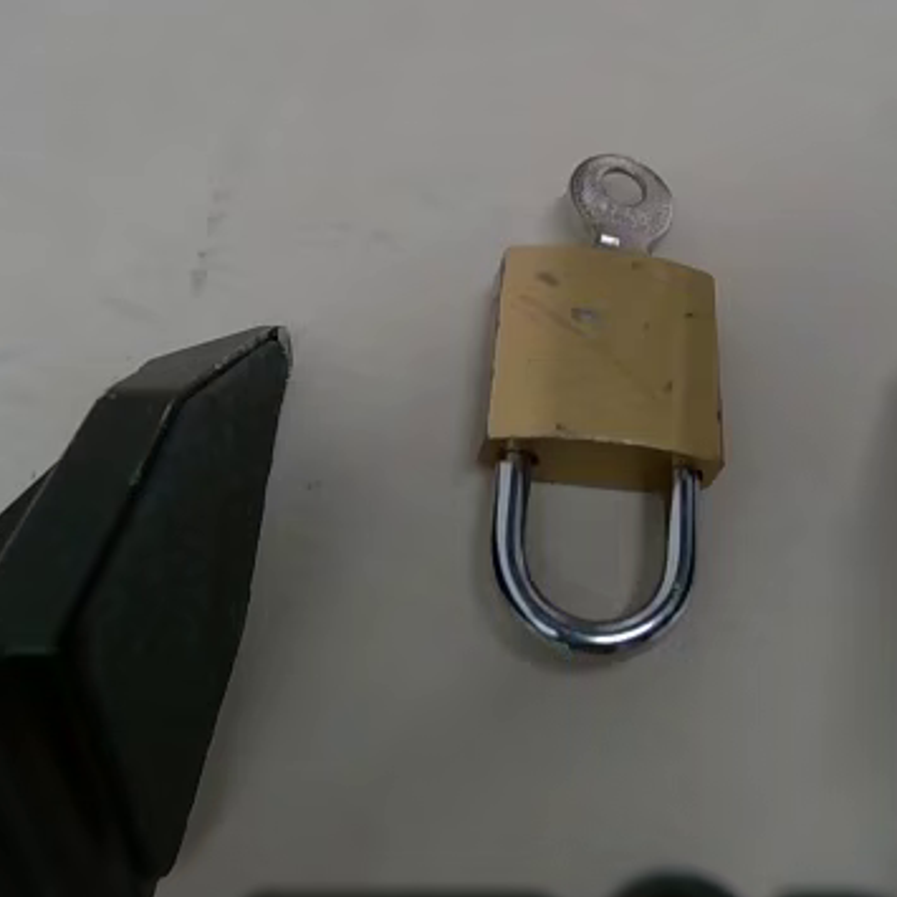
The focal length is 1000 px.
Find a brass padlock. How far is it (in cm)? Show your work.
Pixel: (607, 385)
Endpoints: (488, 403), (718, 403)
Size in the image = 718 - 488 = 230 px
True size ≈ 2.2 cm
Depth = focal length × true size / size in the image = 1000 × 2.2 / 230 = 9.6 cm
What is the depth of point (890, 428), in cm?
10.8
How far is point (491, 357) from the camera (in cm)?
10.8
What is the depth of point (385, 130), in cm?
12.2
